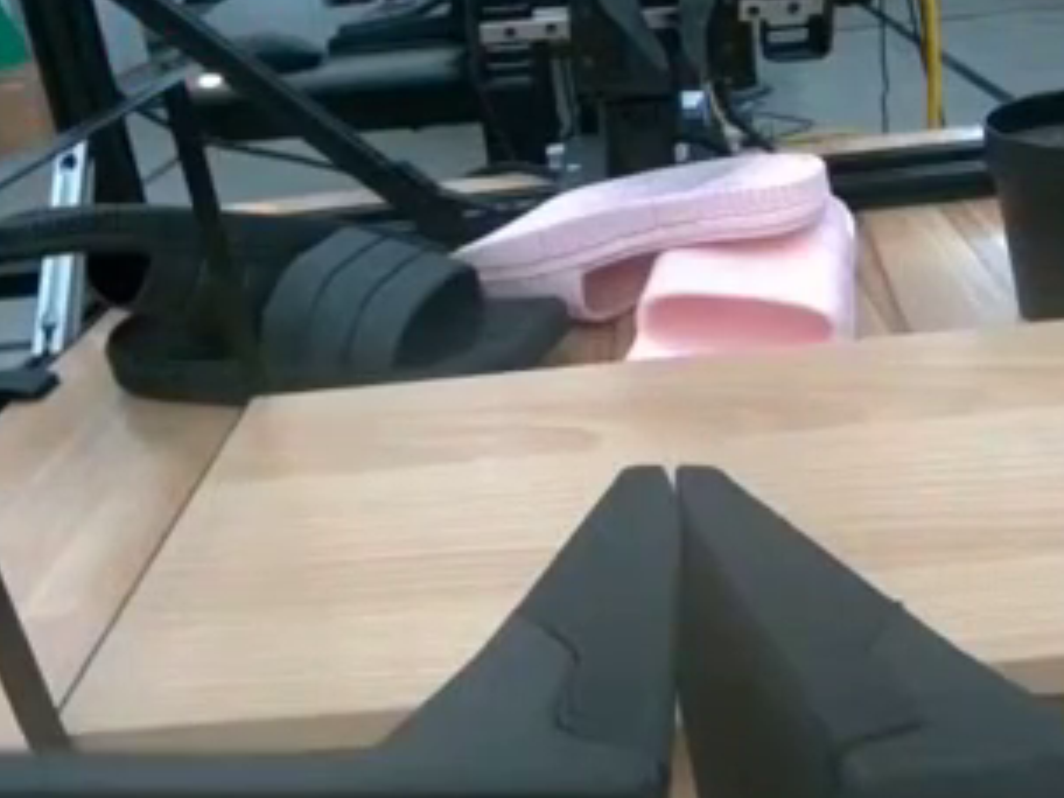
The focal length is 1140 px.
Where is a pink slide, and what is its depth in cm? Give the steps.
Position in the image: (761, 295)
Edge pixels: (646, 289), (852, 270)
Size in the image = sqrt((852 - 646)^2 + (289 - 270)^2) = 207 px
Physical size: about 9.8 cm
Distance = focal length * physical size / size in the image = 1140 * 9.8 / 207 = 54.0 cm
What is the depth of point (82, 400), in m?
0.617
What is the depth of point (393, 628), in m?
0.321
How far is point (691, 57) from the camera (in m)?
0.556
